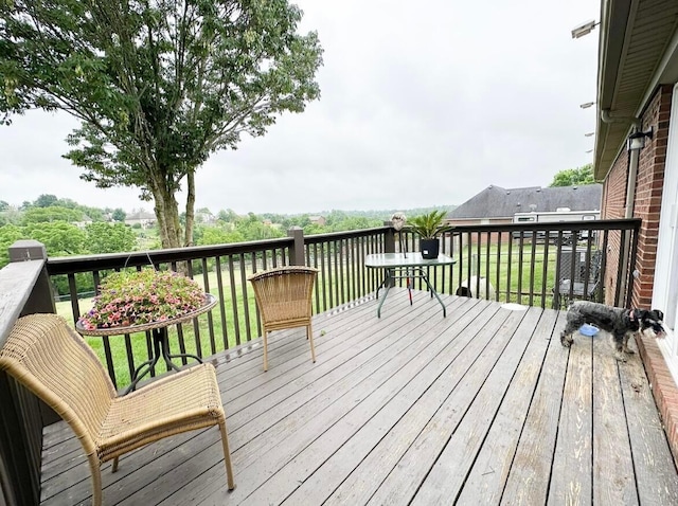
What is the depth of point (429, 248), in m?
3.72
